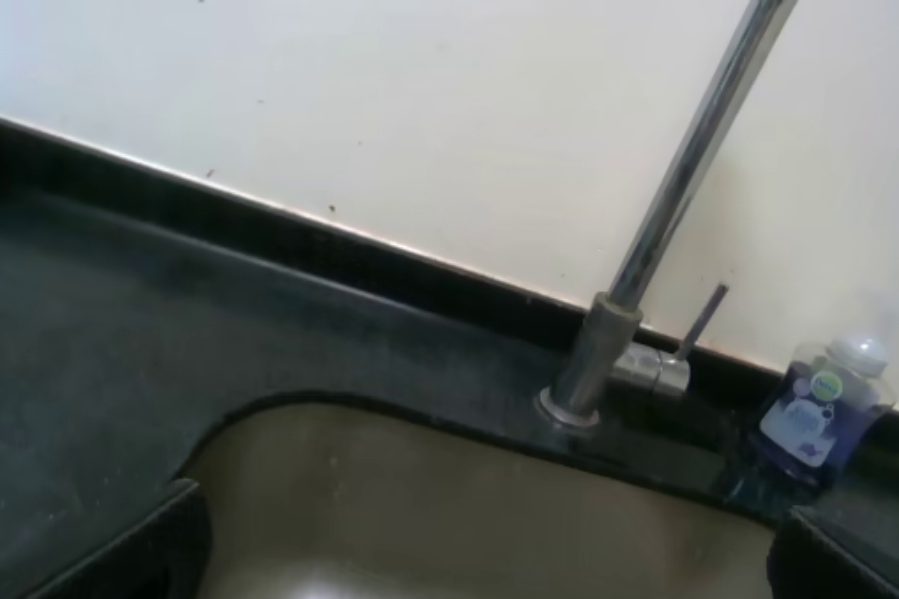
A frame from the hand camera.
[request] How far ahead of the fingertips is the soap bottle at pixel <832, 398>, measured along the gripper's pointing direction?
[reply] 11.5 inches.
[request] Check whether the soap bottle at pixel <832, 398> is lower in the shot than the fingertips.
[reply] No.
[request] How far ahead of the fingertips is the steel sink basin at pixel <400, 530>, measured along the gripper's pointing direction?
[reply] 8.5 inches.
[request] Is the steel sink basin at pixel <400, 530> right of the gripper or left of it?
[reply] Left.
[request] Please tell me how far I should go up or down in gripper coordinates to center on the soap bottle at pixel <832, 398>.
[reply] Down 7.1 inches.
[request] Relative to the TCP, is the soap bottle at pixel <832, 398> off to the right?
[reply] Yes.
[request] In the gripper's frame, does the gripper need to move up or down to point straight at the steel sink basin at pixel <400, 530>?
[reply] Down.
